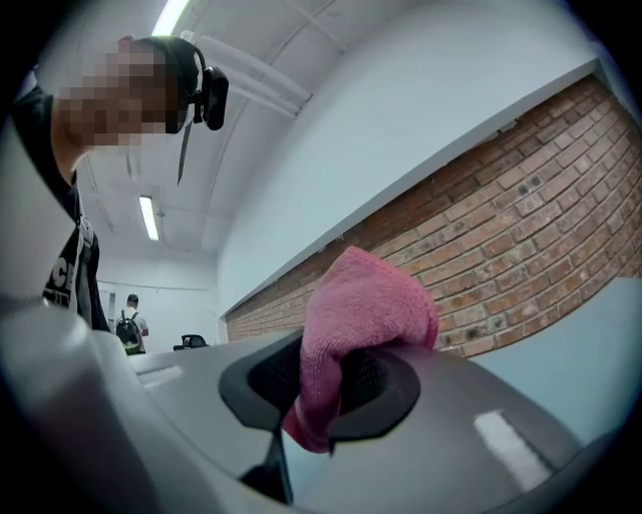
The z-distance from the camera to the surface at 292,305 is 1068 mm.
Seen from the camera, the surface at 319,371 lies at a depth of 75 mm.
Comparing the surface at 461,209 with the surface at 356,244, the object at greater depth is the surface at 356,244.
